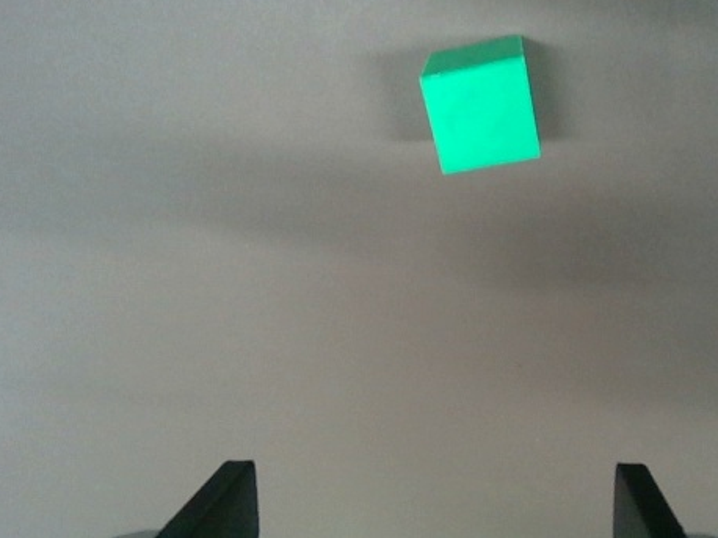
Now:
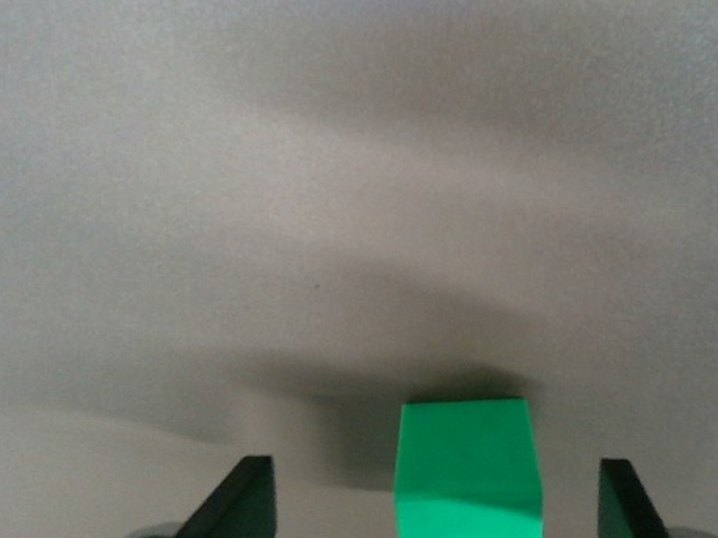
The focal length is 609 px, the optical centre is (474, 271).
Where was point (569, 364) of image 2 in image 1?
out of view
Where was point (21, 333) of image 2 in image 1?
[156, 28]
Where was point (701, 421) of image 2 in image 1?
[664, 31]
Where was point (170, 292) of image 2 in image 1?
out of view
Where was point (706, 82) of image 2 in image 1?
out of view
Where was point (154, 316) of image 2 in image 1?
out of view
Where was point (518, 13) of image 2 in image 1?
out of view
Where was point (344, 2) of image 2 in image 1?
out of view
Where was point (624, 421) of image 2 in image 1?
[601, 40]
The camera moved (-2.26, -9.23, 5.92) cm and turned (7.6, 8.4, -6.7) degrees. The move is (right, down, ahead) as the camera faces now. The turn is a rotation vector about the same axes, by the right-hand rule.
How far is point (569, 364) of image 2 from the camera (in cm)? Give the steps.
Match in image 1: out of view, so can't triangulate
Estimated depth ≈ 16.5 cm
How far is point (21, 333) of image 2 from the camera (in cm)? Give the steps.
Match in image 1: (156, 28)
Lens distortion: small
Without the rotation = (156, 28) rotated by (-7.6, -8.4, 6.7) degrees = (80, 59)
Disparity in y = 59 - 333 = -274 px
Pixels from centre = 59 - 271 = -212 px
Depth = (focal length · move down - pixels from centre · move ahead) / disparity = (609 · (-9.23) - (-212) · 5.92) / (-274) = (-5621.07 - (-1255.04)) / (-274) = -4366.03 / (-274) = 15.9 cm
